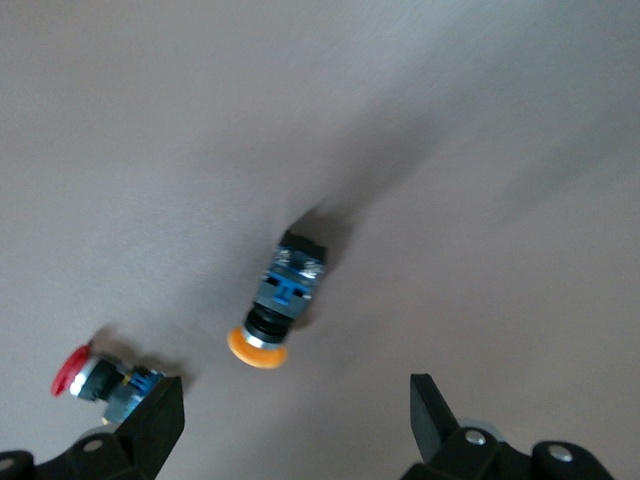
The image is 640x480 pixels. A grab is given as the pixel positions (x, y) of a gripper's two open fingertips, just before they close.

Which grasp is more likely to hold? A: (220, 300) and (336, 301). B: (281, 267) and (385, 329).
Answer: A

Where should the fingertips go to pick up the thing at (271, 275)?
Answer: [[245, 277], [320, 306]]

